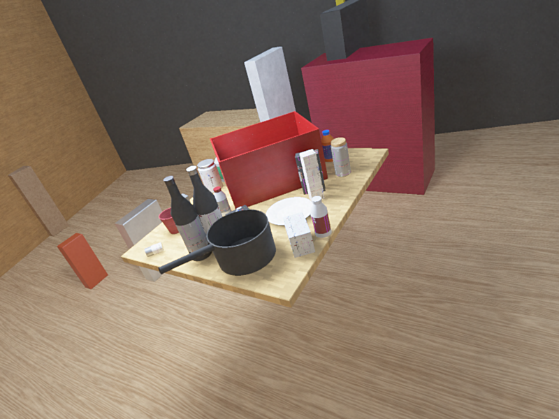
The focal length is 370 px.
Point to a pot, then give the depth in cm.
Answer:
(235,234), 127.2 cm

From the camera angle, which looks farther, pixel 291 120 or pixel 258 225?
pixel 291 120

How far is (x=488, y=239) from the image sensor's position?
2.313 meters

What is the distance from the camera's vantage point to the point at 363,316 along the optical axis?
204.0 cm

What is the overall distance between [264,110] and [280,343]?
5.441 feet

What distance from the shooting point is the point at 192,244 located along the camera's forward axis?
3.960 feet

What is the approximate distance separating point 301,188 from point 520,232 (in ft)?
5.394

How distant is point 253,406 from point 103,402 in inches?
33.54

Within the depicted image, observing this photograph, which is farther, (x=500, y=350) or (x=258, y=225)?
(x=500, y=350)

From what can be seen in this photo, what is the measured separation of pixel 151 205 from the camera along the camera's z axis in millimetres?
2654

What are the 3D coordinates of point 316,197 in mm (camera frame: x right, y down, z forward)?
(117, -36, 1152)

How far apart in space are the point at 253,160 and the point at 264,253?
0.420m

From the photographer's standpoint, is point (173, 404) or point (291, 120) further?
point (173, 404)

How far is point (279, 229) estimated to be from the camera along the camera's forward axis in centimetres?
129.3

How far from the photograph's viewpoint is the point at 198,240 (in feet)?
3.963

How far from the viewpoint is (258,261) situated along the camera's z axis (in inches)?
43.94

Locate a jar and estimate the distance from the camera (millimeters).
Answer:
[209,174], 1604 millimeters

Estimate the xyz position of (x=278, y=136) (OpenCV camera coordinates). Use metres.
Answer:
(-0.005, -0.335, 1.689)

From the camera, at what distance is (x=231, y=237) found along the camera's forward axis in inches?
49.94

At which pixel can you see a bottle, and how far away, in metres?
[327,146], 1.606 metres
